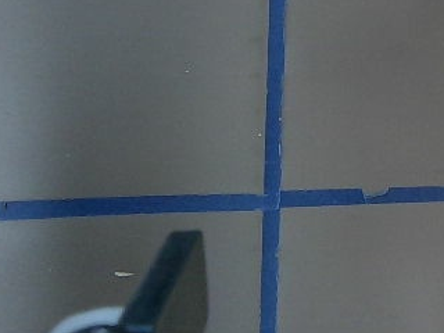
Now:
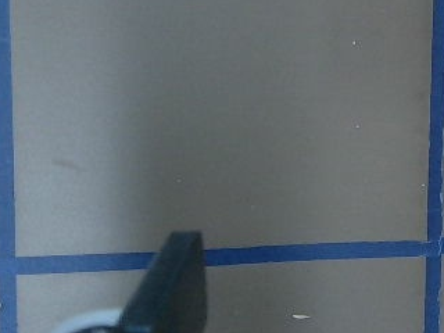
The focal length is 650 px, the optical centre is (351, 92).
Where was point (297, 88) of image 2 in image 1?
[119, 27]
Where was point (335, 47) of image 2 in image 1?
out of view
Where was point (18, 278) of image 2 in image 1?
out of view
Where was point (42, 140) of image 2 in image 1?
out of view
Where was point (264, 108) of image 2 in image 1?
[81, 48]
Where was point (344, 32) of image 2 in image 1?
out of view
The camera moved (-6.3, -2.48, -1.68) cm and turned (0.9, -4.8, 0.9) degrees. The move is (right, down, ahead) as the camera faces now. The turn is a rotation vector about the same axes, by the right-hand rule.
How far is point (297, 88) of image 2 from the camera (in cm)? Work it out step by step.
In image 1: (119, 27)
Lens distortion: small
Without the rotation = (119, 27) rotated by (-0.9, 4.8, -0.9) degrees = (178, 42)
Parallax in x = 178 − 297 = -119 px
Pixels from centre = 178 − 351 = -173 px
Depth = (focal length × move right − pixels from centre × move ahead) / parallax = (650 × (-6.3) − (-173) × (-1.68)) / (-119) = (-4095 − 290.64) / (-119) = -4385.64 / (-119) = 36.9 cm
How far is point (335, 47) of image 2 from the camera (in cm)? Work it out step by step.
In image 1: out of view, so can't triangulate
Estimated depth ≈ 37.1 cm
